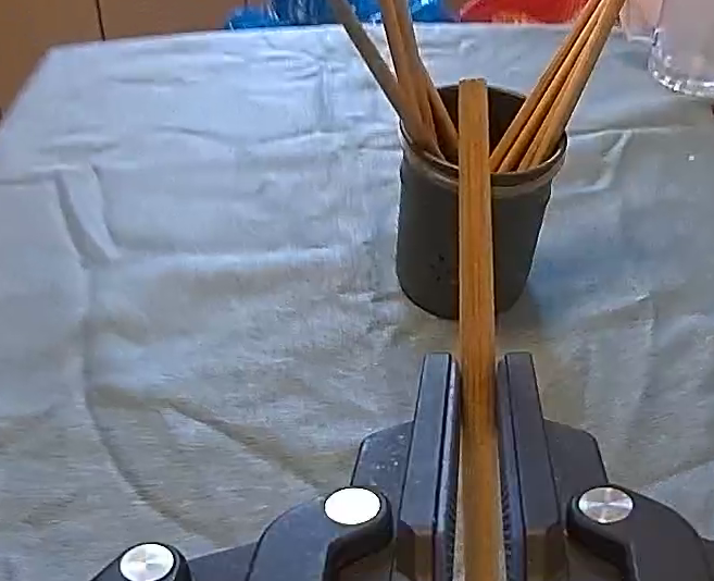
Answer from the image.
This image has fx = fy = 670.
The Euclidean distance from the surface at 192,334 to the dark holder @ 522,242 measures 0.180 m.
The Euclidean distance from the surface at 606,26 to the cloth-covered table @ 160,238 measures 0.288 m.
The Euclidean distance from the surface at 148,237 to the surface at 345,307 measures 0.138 m.
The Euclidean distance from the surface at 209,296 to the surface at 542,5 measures 0.863 m.
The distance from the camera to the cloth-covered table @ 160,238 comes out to 0.408 m.
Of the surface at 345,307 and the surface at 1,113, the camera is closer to the surface at 345,307.
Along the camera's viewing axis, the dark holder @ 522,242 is 0.327 m out.
